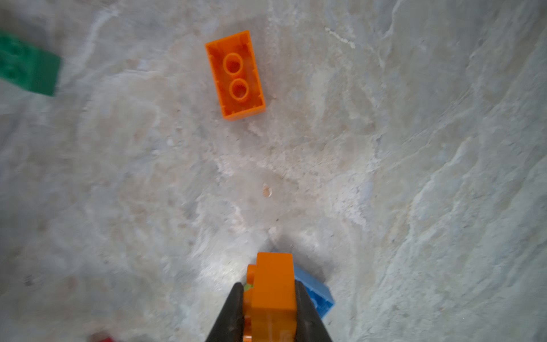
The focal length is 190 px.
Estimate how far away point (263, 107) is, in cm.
14.3
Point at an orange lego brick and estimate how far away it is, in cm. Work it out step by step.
Location: (230, 52)
Opposite edges: (214, 82), (257, 71)
Apparent span = √((257 - 214)² + (82 - 71)²) = 44 px
Actual span ≈ 3.3 cm
Depth = focal length × actual span / apparent span = 190 × 3.3 / 44 = 14.2 cm
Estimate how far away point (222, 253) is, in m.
0.187
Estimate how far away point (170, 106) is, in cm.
16.9
